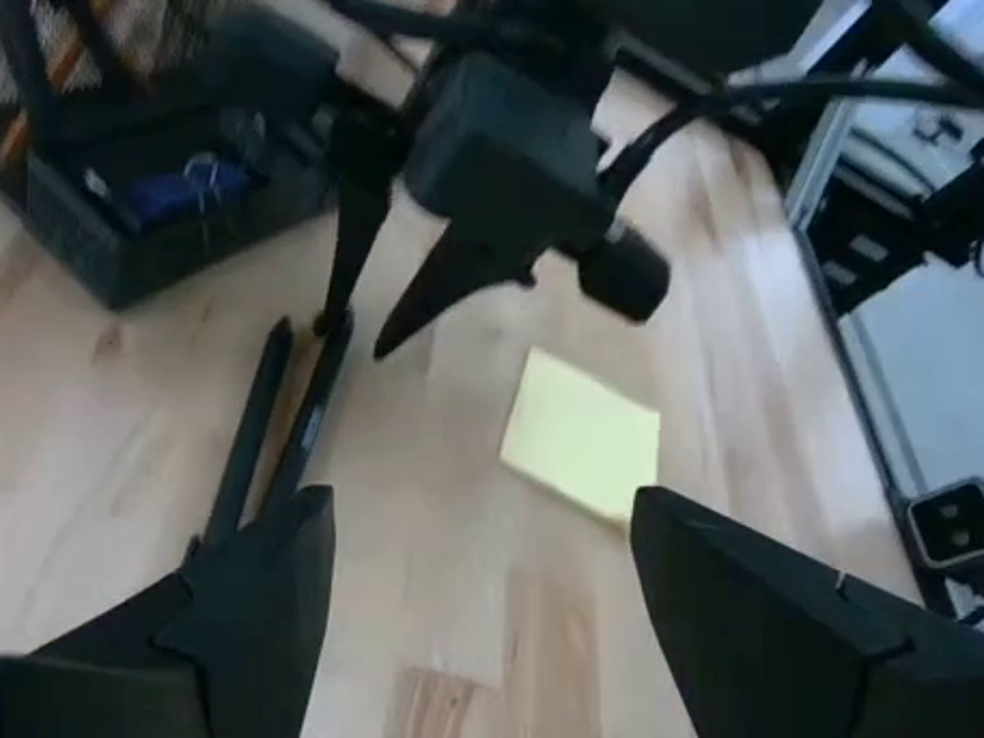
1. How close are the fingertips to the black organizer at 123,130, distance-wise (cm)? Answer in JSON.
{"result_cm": 24.9}
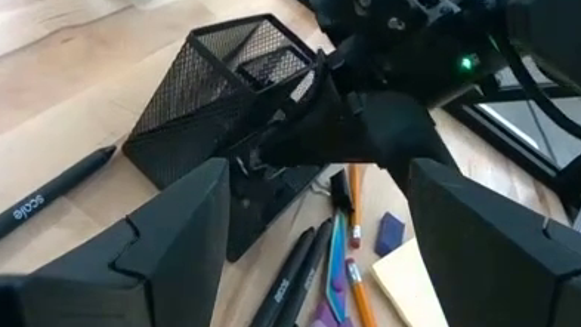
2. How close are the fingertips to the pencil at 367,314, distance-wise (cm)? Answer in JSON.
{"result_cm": 24.5}
